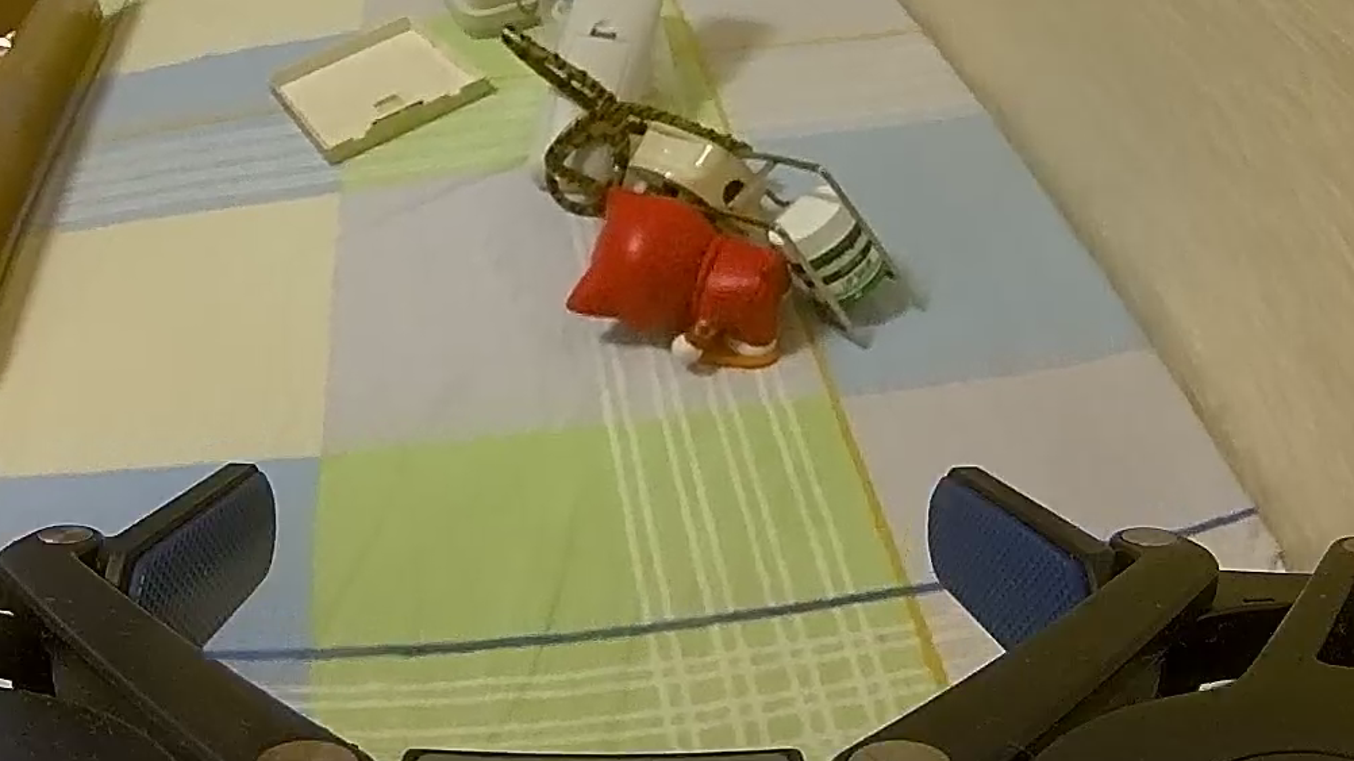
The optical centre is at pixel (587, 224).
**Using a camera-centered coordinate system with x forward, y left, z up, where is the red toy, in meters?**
(0.326, -0.032, -0.016)

